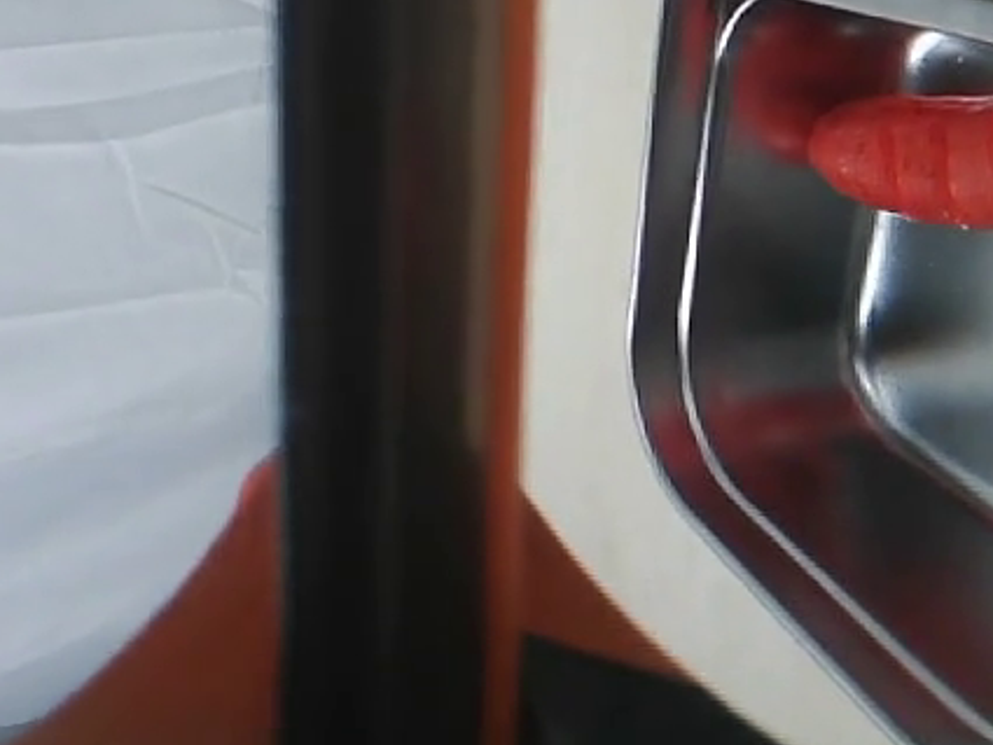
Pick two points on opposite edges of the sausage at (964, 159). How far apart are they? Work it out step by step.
Real size: about 2.6 cm
Edges: (964, 99), (964, 225)
Size in the image = 225 - 99 = 126 px
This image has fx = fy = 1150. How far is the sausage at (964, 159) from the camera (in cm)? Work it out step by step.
Depth = focal length * real size / size in the image = 1150 * 2.6 / 126 = 23.7 cm
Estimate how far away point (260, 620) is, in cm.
8.2
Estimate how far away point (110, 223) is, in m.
0.64
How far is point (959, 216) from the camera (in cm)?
24.3
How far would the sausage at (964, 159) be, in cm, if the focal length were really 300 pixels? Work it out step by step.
Depth = focal length * real size / size in the image = 300 * 2.6 / 126 = 6.2 cm
